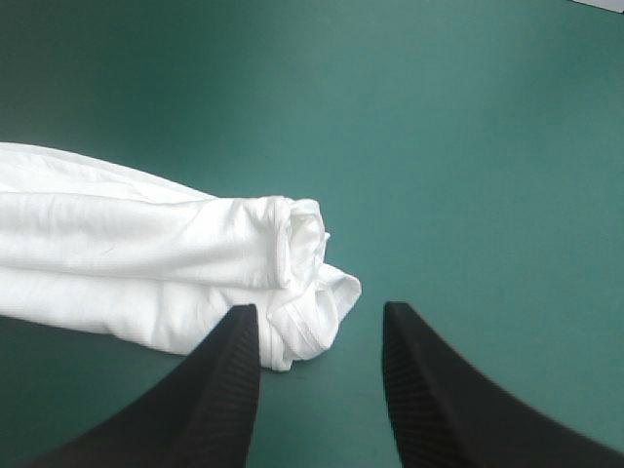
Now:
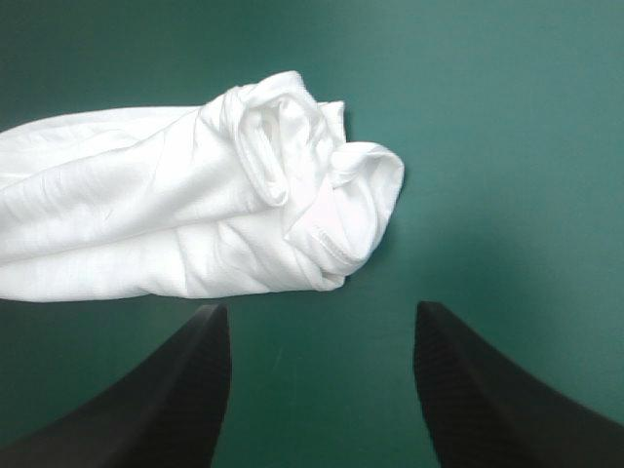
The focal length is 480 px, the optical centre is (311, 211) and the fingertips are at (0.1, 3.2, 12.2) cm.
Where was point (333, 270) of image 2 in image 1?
[299, 352]
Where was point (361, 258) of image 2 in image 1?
[327, 347]
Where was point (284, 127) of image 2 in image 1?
[300, 235]
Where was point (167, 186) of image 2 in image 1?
[190, 245]
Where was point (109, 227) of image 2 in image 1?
[104, 262]
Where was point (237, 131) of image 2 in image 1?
[283, 226]
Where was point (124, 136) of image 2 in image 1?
[137, 193]
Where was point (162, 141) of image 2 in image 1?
[195, 210]
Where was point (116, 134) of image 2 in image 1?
[128, 187]
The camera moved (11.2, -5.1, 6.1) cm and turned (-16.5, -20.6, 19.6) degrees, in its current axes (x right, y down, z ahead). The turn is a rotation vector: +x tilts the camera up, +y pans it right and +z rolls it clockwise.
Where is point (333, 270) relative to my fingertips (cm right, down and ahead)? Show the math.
Match in image 1: (299, 352)
Lens distortion: small
Without the rotation = (299, 352) rotated by (16.5, 20.6, -19.6) degrees = (499, 181)
Shift in x = 499 - 333 = 166 px
Pixels from centre = 499 - 311 = 188 px
Depth = (focal length × move right - pixels from centre × move ahead) / shift = (480 × 11.2 - 188 × 6.1) / 166 = (5376 - 1146.8) / 166 = 4229.2 / 166 = 25.5 cm
Right of the camera = (x - centre x) × depth / focal length = (333 - 311) × 25.5 / 480 = 1.2 cm
Down from the camera = (y - centre y) × depth / focal length = (270 - 211) × 25.5 / 480 = 3.1 cm
From the fingertips = (right, down, depth) - fingertips = (1.2, 3.1, 25.5) - (0.1, 3.2, 12.2) = (1.1, -0.1, 13.3) cm
Is that point where the fingertips would close? no
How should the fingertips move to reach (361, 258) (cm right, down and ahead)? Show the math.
Match in image 1: (327, 347)
Lens distortion: small
Without the rotation = (327, 347) rotated by (16.5, 20.6, -19.6) degrees = (528, 167)
Shift in x = 528 - 361 = 167 px
Pixels from centre = 528 - 311 = 217 px
Depth = (focal length × move right - pixels from centre × move ahead) / shift = (480 × 11.2 - 217 × 6.1) / 167 = (5376 - 1323.7) / 167 = 4052.3 / 167 = 24.3 cm
Right of the camera = (x - centre x) × depth / focal length = (361 - 311) × 24.3 / 480 = 2.5 cm
Down from the camera = (y - centre y) × depth / focal length = (258 - 211) × 24.3 / 480 = 2.4 cm
From the fingertips = (right, down, depth) - fingertips = (2.5, 2.4, 24.3) - (0.1, 3.2, 12.2) = (2.4, -0.8, 12.1) cm
Is that point where the fingertips would close? no
